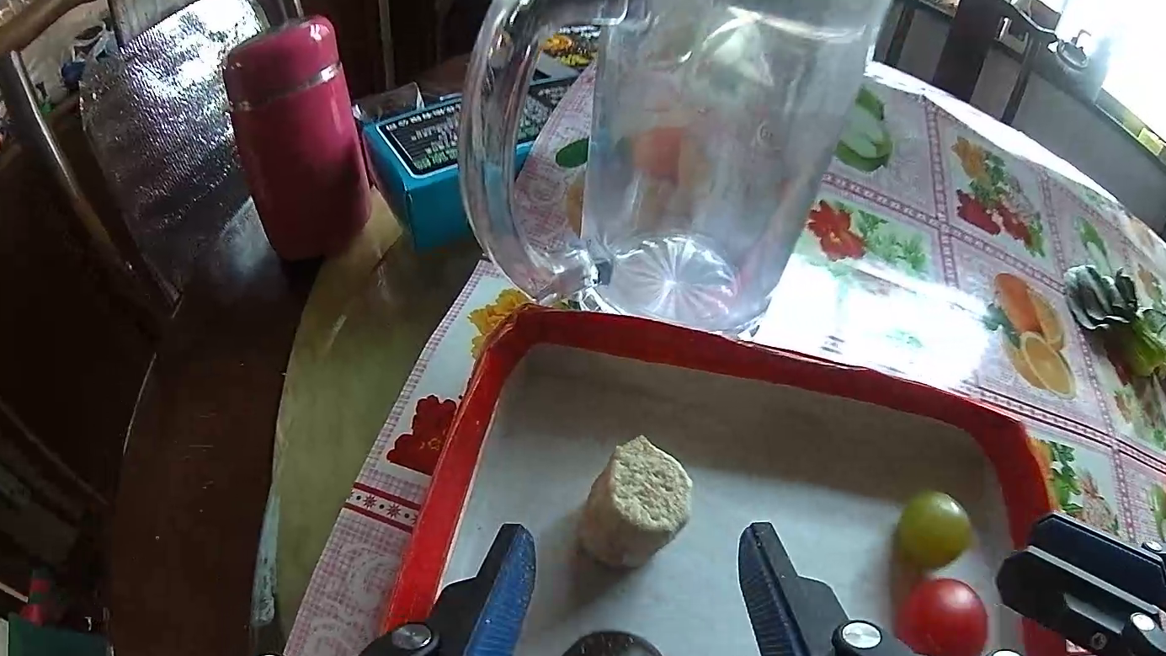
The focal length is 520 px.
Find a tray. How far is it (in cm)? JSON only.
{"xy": [812, 447], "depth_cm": 17.6}
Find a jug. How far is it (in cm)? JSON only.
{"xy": [737, 40], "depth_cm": 10.2}
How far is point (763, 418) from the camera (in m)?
0.177
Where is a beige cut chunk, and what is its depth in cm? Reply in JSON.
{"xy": [635, 509], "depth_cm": 12.4}
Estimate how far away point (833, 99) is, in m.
0.124
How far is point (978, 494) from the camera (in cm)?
17.4
